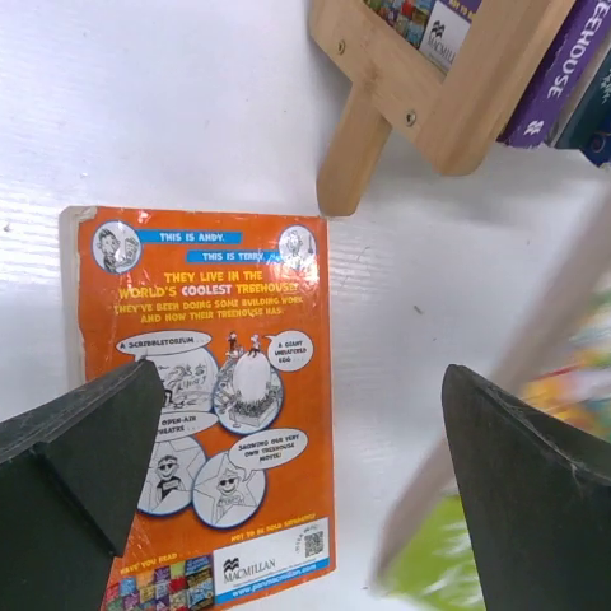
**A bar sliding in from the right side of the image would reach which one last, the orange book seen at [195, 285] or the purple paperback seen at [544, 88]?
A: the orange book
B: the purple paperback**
A: the orange book

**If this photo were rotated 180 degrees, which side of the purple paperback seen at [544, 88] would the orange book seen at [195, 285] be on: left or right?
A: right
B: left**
A: right

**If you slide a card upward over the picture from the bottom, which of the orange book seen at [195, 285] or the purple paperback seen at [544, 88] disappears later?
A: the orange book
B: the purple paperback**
B: the purple paperback

